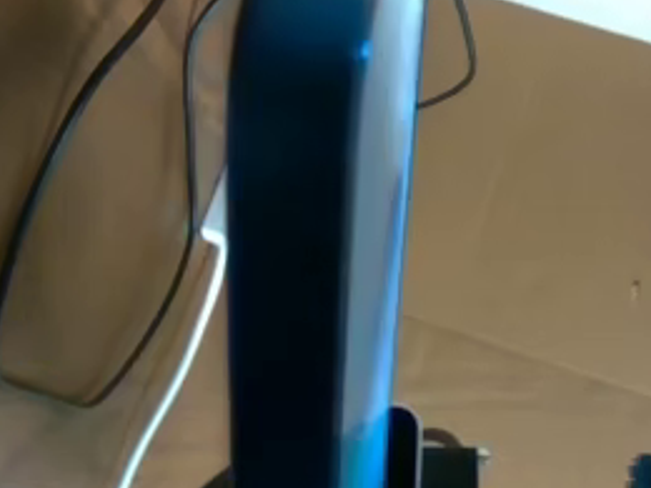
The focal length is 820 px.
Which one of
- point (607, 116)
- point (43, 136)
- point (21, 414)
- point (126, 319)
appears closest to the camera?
point (43, 136)

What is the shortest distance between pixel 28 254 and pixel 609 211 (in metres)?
0.722

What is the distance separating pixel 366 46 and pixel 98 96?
348mm

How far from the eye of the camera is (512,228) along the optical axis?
37.34 inches

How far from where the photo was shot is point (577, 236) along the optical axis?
93.2cm

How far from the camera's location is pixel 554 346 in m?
0.924

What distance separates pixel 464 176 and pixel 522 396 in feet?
0.880

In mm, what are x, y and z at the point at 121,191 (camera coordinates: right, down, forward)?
(-100, -27, 433)

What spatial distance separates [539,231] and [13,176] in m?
0.707

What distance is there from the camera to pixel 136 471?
618mm

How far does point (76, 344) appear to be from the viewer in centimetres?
44.7

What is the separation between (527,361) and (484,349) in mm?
52

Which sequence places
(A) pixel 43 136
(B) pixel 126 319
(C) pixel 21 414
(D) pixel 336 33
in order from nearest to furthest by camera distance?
(D) pixel 336 33, (A) pixel 43 136, (C) pixel 21 414, (B) pixel 126 319

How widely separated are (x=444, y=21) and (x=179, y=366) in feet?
1.945

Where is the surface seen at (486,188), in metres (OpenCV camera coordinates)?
(0.195, -0.066, 0.959)

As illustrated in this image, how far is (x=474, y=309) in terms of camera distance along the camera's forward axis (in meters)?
0.949

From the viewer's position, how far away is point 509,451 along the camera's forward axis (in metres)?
0.922

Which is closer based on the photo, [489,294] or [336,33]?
[336,33]

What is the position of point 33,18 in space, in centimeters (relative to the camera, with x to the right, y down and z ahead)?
(-10.4, -8.2, 31.3)

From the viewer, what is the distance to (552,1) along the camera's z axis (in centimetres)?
94.0

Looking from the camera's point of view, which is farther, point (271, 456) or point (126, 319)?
point (126, 319)

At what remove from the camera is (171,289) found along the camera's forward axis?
54.8cm

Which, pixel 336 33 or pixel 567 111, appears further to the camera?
pixel 567 111
